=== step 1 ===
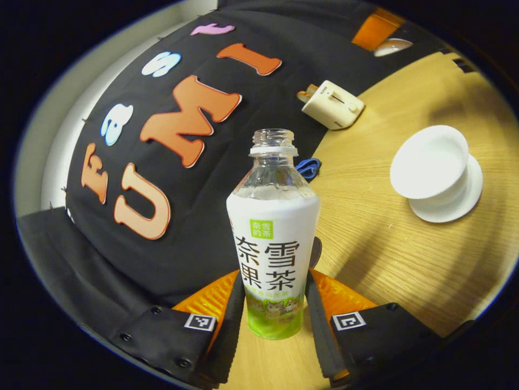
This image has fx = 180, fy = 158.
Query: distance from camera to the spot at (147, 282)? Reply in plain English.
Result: Roughly 24.3 inches from the viewpoint.
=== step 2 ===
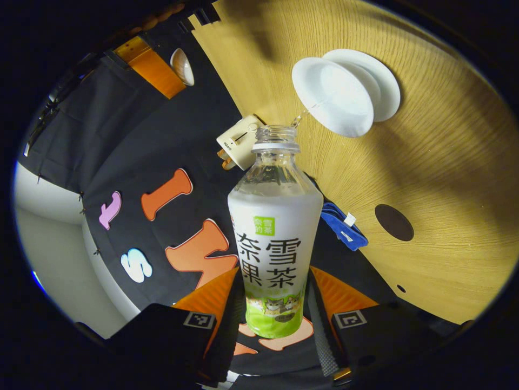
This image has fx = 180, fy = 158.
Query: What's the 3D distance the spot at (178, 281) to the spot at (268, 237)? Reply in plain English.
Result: Close to 34.8 inches.
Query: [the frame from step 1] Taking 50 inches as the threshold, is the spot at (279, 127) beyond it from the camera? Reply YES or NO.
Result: NO
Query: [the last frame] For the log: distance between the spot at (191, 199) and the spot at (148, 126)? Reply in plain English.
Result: 19.1 inches
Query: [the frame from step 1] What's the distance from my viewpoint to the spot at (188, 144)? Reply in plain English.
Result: Estimated at 23.8 inches.
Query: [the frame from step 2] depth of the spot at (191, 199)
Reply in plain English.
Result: I'd say 29.5 inches.
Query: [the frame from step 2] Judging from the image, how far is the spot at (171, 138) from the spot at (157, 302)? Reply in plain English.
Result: I'd say 39.1 inches.
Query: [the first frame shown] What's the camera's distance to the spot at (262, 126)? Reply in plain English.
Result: Around 25.2 inches.
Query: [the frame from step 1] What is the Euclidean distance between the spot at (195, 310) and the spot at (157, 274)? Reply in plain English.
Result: ~30.8 inches
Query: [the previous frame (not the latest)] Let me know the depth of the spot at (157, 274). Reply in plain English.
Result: Maybe 24.7 inches.
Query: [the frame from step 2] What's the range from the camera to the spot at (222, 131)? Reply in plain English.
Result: 28.3 inches from the camera.
